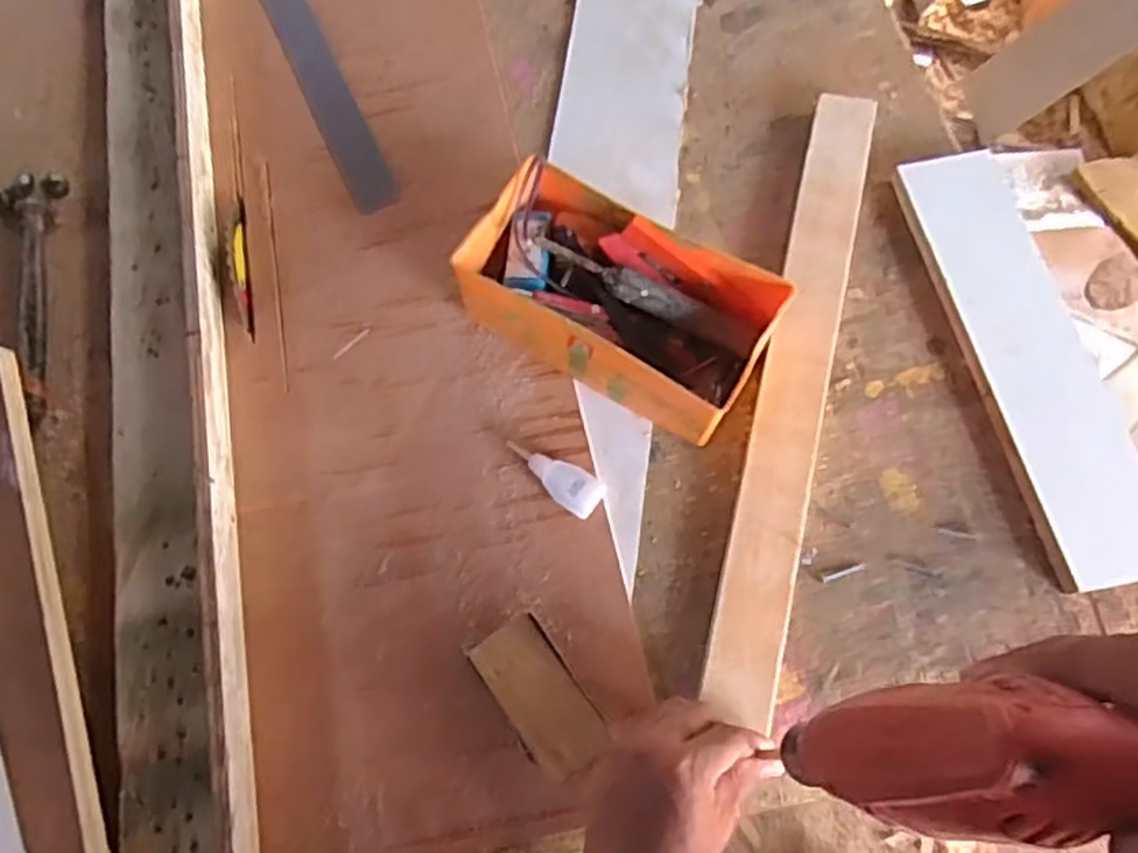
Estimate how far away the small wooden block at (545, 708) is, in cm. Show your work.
Edges: (495, 630), (588, 769)
True size ≈ 11.9 cm
Apparent size = √((588 − 495)² + (769 − 630)²) = 167 px
Focal length ≈ 820 px
Distance from the camera = focal length × true size ÷ apparent size = 820 × 11.9 ÷ 167 = 58.4 cm
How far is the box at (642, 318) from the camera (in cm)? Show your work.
Edges: (471, 228), (752, 369)
True size ≈ 25.3 cm
Apparent size = √((752 − 471)² + (369 − 228)²) = 314 px
Distance from the camera = focal length × true size ÷ apparent size = 820 × 25.3 ÷ 314 = 66.1 cm
